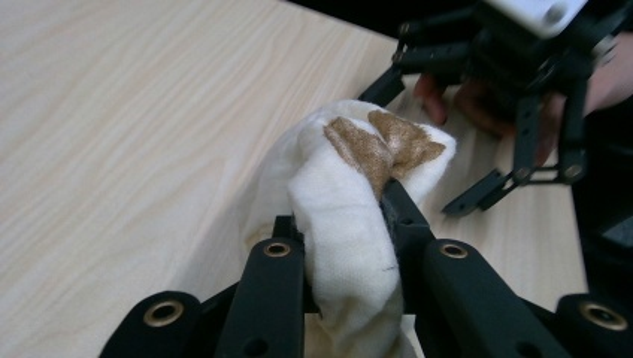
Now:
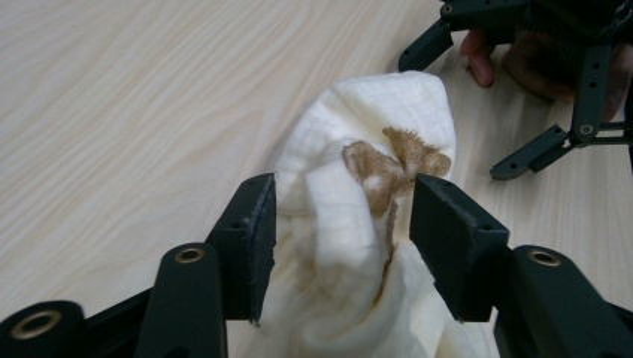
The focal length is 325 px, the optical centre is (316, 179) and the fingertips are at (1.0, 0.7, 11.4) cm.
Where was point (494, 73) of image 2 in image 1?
[447, 112]
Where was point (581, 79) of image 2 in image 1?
[516, 126]
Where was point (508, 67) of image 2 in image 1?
[460, 105]
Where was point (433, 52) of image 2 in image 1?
[386, 98]
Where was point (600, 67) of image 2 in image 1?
[531, 116]
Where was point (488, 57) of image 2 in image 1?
[440, 97]
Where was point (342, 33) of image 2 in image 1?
[303, 75]
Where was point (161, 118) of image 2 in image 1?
[121, 169]
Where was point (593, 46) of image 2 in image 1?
[524, 97]
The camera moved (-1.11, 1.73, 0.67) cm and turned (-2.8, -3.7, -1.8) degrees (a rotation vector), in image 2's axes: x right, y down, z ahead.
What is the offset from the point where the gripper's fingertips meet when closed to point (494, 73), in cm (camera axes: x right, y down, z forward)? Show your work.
Match in image 1: (447, 112)
Lens distortion: small
Corrected for the turn = (447, 112) rotated by (2.8, 3.7, 1.8) degrees = (476, 98)
Parallax in y = 98 - 73 = 25 px
Pixels from centre = 98 - 179 = -81 px
Depth = (focal length × move down - pixels from centre × move ahead) / parallax = (325 × 1.73 - (-81) × 0.67) / 25 = (562.25 - (-54.27)) / 25 = 616.52 / 25 = 24.7 cm
Right of the camera = (x - centre x) × depth / focal length = (494 - 316) × 24.7 / 325 = 13.5 cm
Down from the camera = (y - centre y) × depth / focal length = (73 - 179) × 24.7 / 325 = -8.1 cm
From the fingertips = (right, down, depth) - fingertips = (13.5, -8.1, 24.7) - (1.0, 0.7, 11.4) = (12.5, -8.8, 13.3) cm
Between the fingers? no
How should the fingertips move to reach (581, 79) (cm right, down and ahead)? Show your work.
Match in image 1: (516, 126)
Lens distortion: small
Corrected for the turn = (516, 126) rotated by (2.8, 3.7, 1.8) degrees = (550, 114)
Parallax in y = 114 - 79 = 35 px
Pixels from centre = 114 - 179 = -65 px
Depth = (focal length × move down - pixels from centre × move ahead) / parallax = (325 × 1.73 - (-65) × 0.67) / 35 = (562.25 - (-43.55)) / 35 = 605.8 / 35 = 17.3 cm
Right of the camera ≈ 14.3 cm
Down from the camera ≈ -5.4 cm
From the fingertips = (right, down, depth) - fingertips = (14.3, -5.4, 17.3) - (1.0, 0.7, 11.4) = (13.3, -6.1, 5.9) cm
Between the fingers? no
